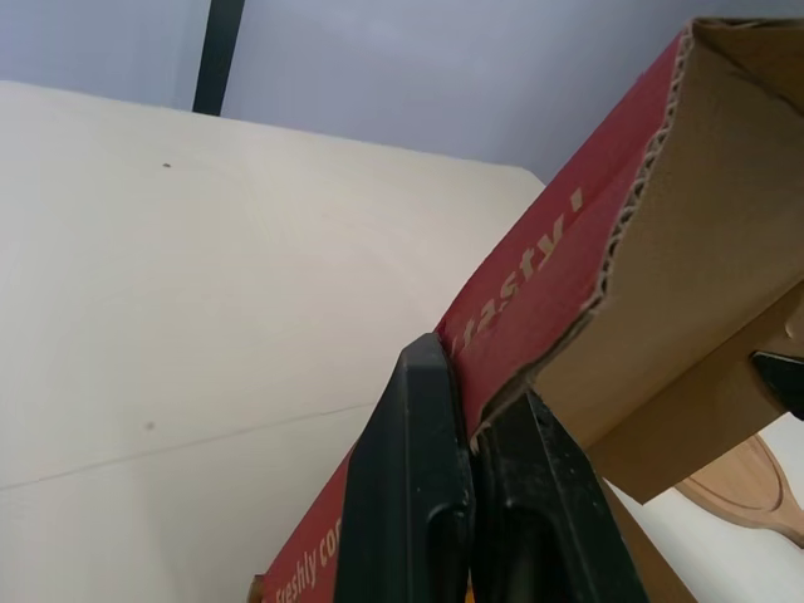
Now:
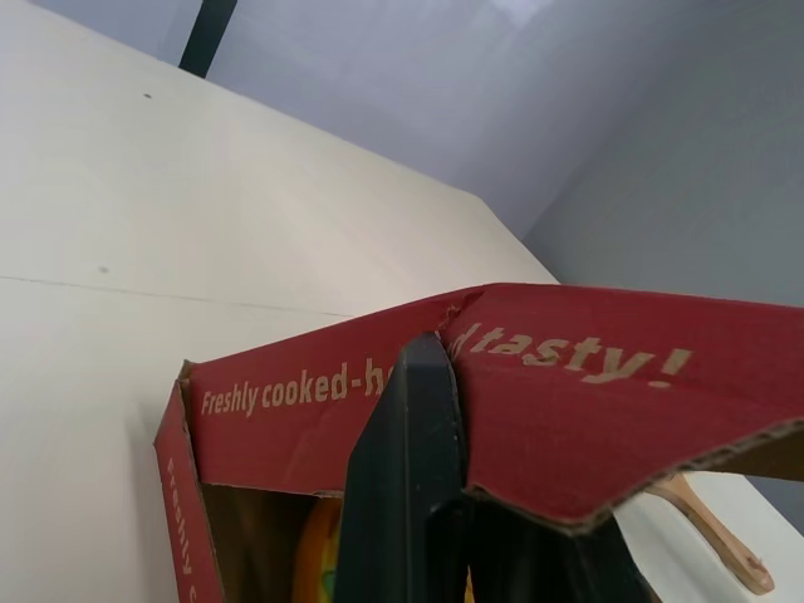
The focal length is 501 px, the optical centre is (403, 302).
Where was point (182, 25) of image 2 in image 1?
[189, 52]
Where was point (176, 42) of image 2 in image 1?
[186, 70]
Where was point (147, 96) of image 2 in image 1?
[165, 165]
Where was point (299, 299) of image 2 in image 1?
[353, 391]
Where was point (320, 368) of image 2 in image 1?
out of view
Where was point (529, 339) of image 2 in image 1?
on the gripper
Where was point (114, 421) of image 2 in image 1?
out of view
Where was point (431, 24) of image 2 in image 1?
out of view
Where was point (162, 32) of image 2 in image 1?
[170, 63]
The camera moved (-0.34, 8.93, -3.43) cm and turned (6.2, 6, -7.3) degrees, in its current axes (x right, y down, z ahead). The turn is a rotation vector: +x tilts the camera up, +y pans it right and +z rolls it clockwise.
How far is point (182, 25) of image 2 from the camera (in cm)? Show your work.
Same point in image 1: (189, 52)
Lens distortion: small
Corrected for the turn = (189, 52) rotated by (-6.2, -6, 7.3) degrees = (168, 79)
Disparity in y = 79 − 25 = 54 px
Pixels from centre = 79 − 302 = -223 px
Depth = (focal length × move down − pixels from centre × move ahead) / disparity = (501 × 8.93 − (-223) × (-3.43)) / 54 = (4473.93 − 764.89) / 54 = 3709.04 / 54 = 68.7 cm
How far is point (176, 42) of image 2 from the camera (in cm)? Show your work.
Same point in image 1: (186, 70)
Lens distortion: small
Corrected for the turn = (186, 70) rotated by (-6.2, -6, 7.3) degrees = (161, 95)
Disparity in y = 95 − 42 = 53 px
Pixels from centre = 95 − 302 = -207 px
Depth = (focal length × move down − pixels from centre × move ahead) / disparity = (501 × 8.93 − (-207) × (-3.43)) / 53 = (4473.93 − 710.01) / 53 = 3763.92 / 53 = 71.0 cm
